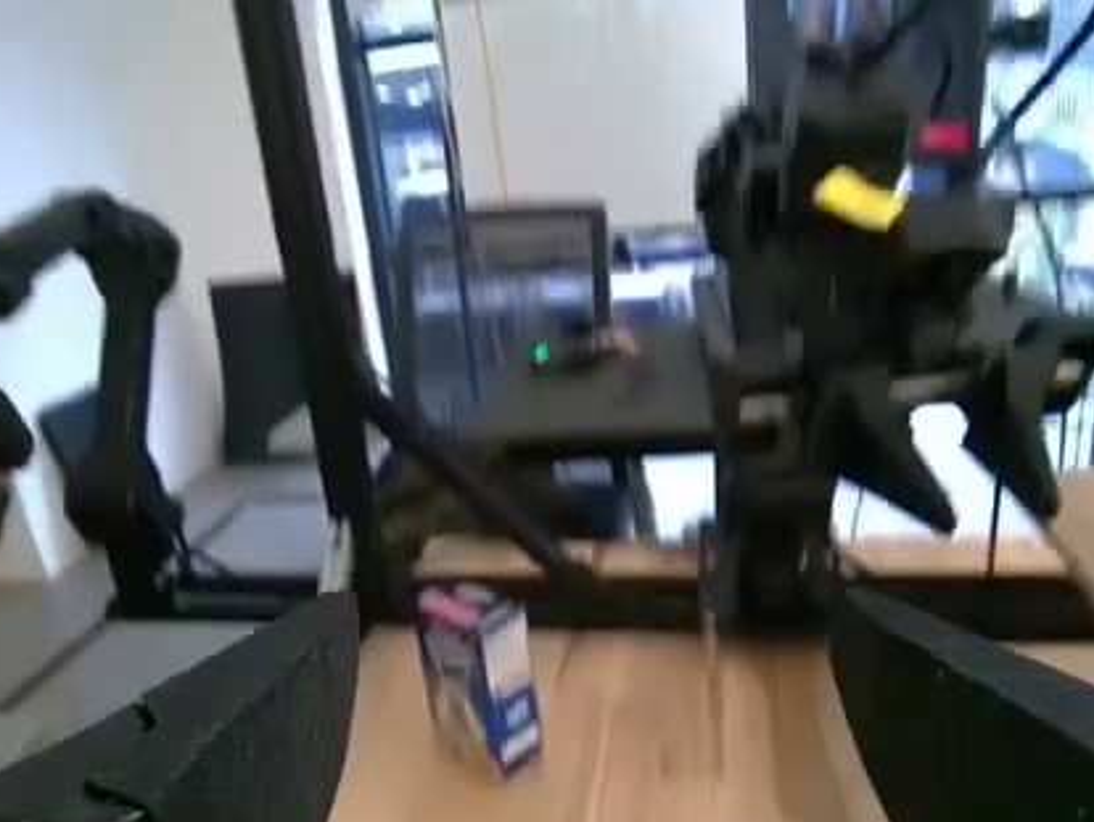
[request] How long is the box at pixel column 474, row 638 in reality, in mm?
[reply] 132 mm
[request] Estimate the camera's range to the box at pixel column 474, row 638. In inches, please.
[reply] 21.7 in
